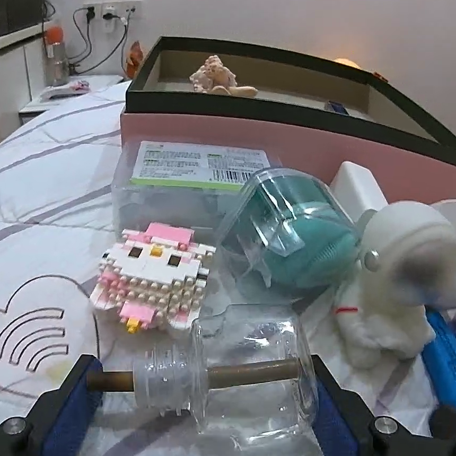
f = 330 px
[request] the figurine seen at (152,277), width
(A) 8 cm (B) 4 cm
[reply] (B) 4 cm
